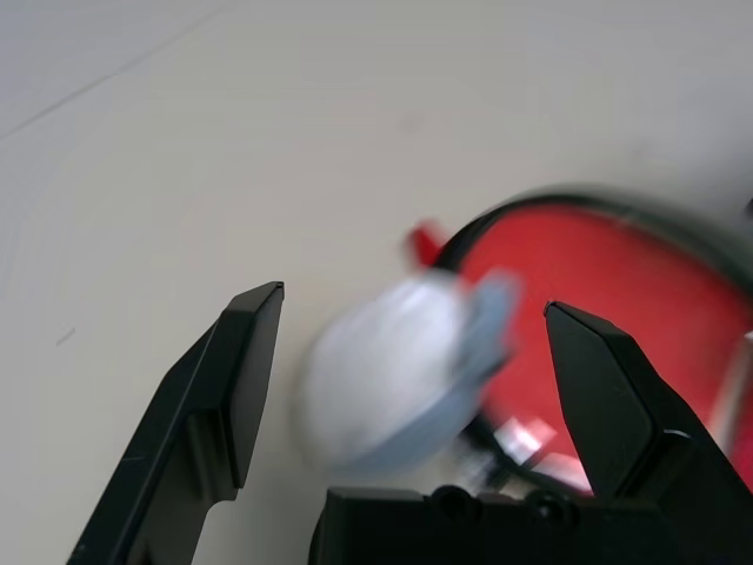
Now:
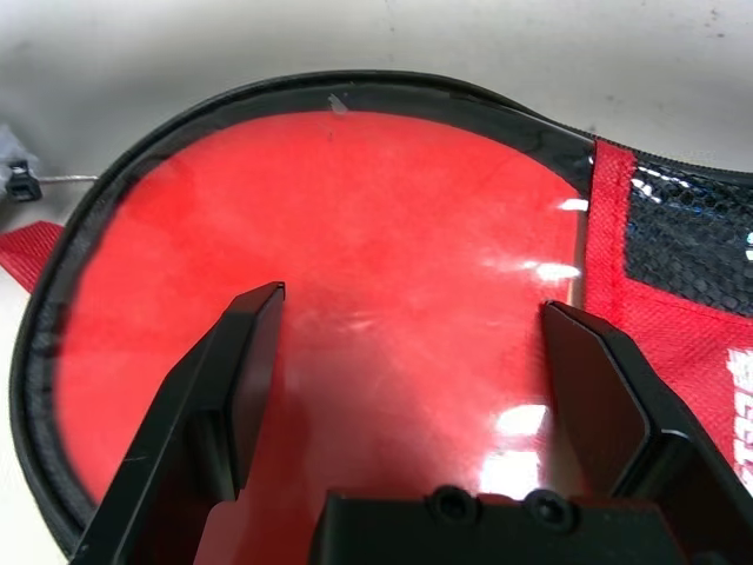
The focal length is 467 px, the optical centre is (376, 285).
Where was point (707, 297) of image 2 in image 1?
out of view
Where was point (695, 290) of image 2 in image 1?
out of view
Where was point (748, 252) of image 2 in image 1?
out of view
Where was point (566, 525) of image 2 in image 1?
on the gripper
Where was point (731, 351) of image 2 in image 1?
out of view
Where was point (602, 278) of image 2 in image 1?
out of view
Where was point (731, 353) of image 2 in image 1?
out of view
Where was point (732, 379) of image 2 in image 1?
out of view
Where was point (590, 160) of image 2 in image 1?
out of view
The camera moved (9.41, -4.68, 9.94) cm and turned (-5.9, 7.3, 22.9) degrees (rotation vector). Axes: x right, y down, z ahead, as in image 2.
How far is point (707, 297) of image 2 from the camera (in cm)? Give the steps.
Same point in image 1: out of view, so can't triangulate
Depth by eye: about 13.2 cm
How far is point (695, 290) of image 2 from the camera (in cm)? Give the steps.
Same point in image 1: out of view, so can't triangulate
Depth by eye: about 13.2 cm
